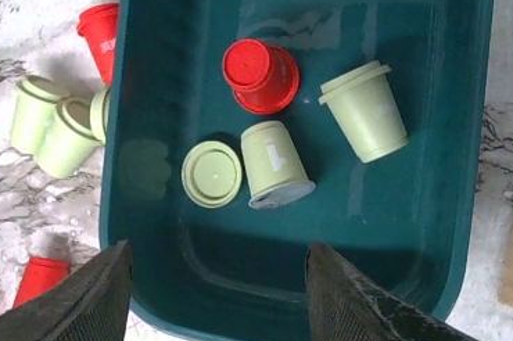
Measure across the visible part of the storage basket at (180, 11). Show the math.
True span ≈ 16.4 cm
Opposite edges: (112, 81), (480, 118)
Apparent span = √((480 - 112)² + (118 - 81)²) = 370 px
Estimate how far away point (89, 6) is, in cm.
35.0
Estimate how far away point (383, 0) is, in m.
0.277
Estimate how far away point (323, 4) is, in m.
0.289
